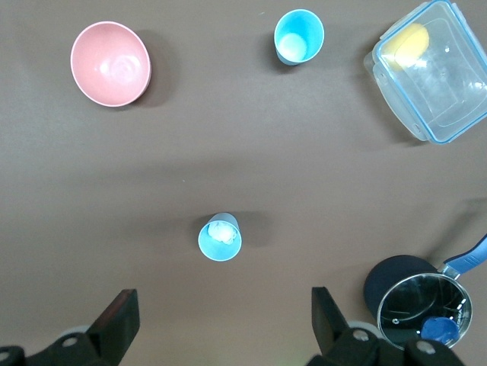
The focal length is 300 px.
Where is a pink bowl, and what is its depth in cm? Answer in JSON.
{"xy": [110, 62], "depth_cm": 52.2}
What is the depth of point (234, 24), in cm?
51.5
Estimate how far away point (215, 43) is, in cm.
52.3
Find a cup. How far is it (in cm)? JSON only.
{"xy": [300, 30], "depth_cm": 50.1}
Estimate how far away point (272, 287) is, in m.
0.620
